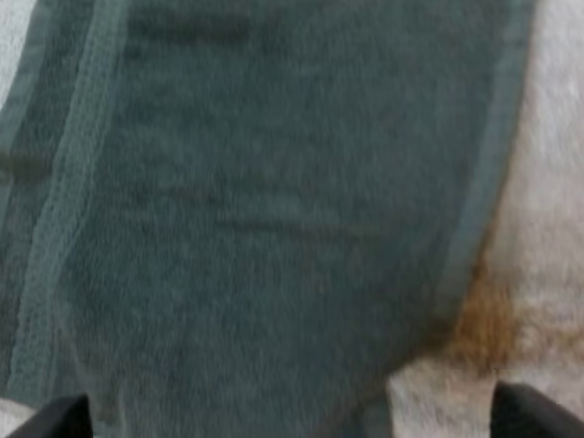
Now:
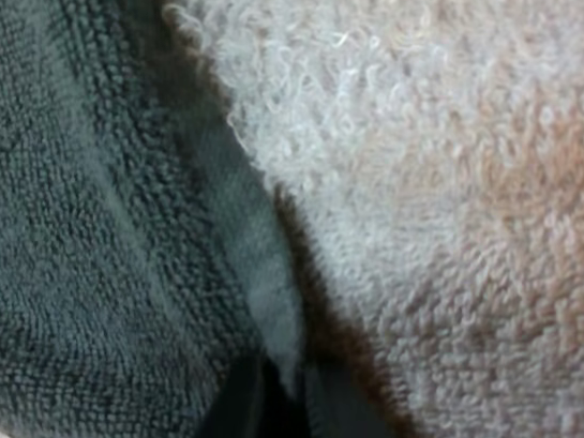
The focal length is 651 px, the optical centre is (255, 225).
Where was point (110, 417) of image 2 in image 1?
out of view
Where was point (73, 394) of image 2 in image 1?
out of view
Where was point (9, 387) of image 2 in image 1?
out of view
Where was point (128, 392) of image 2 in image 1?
out of view
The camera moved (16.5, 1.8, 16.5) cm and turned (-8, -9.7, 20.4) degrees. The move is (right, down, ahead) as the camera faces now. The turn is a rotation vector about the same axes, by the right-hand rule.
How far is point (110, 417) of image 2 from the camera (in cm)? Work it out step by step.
Match in image 1: out of view, so can't triangulate
Depth ~ 14.0 cm
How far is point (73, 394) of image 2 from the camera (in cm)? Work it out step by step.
Match in image 1: out of view, so can't triangulate
Depth ~ 14.4 cm
